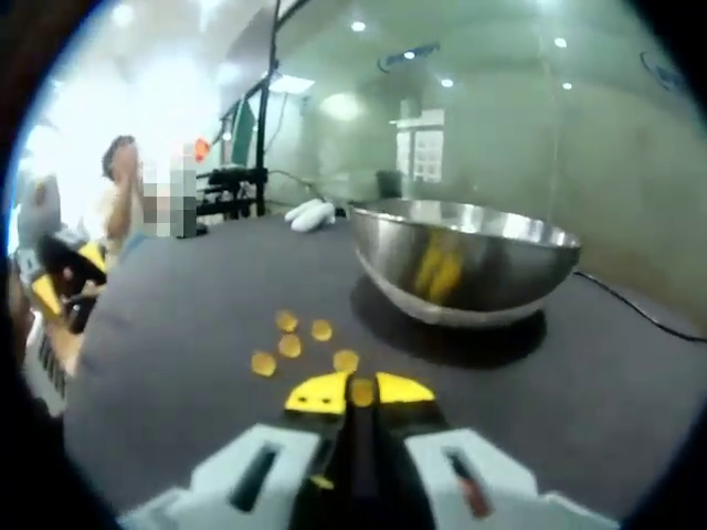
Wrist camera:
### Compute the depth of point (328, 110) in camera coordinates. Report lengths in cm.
That's 80.7 centimeters.

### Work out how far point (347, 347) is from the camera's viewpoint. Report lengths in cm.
Estimated at 16.0 centimeters.

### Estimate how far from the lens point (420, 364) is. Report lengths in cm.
Approximately 14.4 centimeters.

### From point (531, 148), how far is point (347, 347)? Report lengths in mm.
523 millimeters or so.

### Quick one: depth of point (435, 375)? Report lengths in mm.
About 134 millimeters from the camera.

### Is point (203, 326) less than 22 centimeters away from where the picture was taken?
yes

